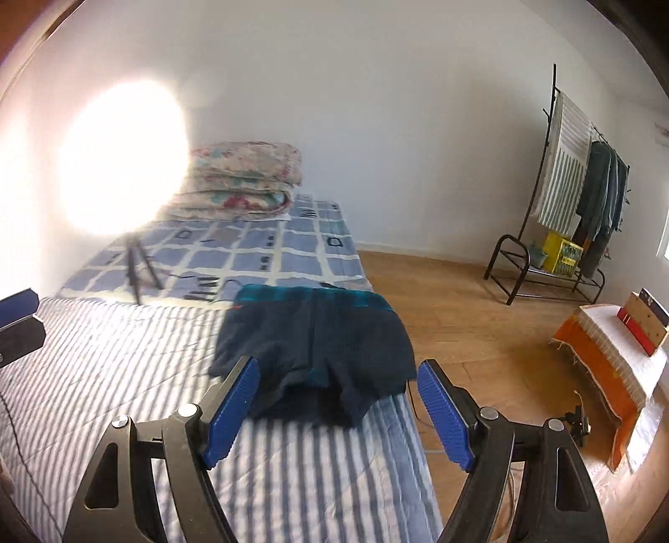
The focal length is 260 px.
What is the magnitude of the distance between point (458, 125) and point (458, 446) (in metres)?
1.714

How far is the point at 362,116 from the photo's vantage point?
119.2 cm

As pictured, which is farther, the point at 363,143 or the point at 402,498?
the point at 363,143

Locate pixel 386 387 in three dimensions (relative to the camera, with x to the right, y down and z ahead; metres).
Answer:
(0.074, 0.142, 0.350)

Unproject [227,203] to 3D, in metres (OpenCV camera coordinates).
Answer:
(-0.441, -0.355, 0.954)

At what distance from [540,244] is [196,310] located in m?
2.141

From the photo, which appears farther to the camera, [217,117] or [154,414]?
[217,117]

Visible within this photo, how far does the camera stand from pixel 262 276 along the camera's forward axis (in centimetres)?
67.1

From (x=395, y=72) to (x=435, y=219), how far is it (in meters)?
0.991

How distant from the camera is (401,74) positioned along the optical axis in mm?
1035

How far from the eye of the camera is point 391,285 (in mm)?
1360

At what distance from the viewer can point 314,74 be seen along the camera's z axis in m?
1.028

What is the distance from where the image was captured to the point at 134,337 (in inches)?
15.66

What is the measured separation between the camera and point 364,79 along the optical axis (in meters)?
1.059

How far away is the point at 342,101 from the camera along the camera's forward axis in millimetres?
1133

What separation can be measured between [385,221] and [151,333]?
4.731 feet

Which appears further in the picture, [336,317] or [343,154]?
[343,154]
